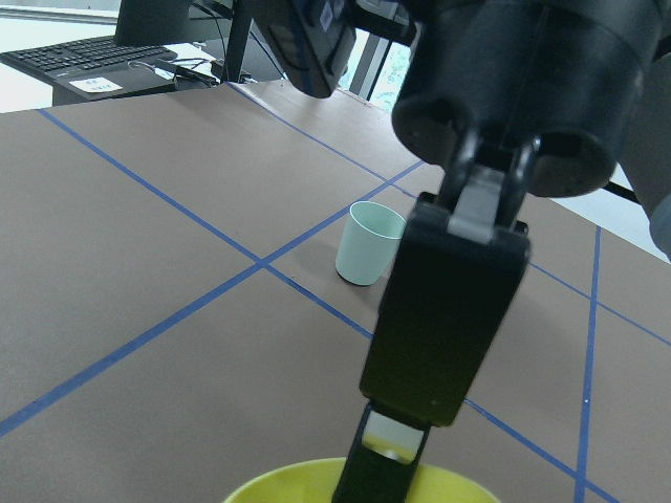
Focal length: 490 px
> Quick one: point (629, 245) nearer the lens than point (321, 425)? Write 1 for yes and 0 for no.
0
> Judging by depth only, is point (180, 358) nearer to the viewer than point (331, 250)? Write 1 for yes and 0 for no.
1
> Could you tell me how far apart point (321, 425) and point (538, 328) really are?
My estimate is 392 millimetres.
> How distant is point (629, 245) from point (586, 419)?
Just about 698 millimetres.
> I'm wondering how far point (331, 250) is from point (635, 477).
It's about 424 millimetres.
> What depth does the camera see point (538, 328) at?
About 677 millimetres from the camera.
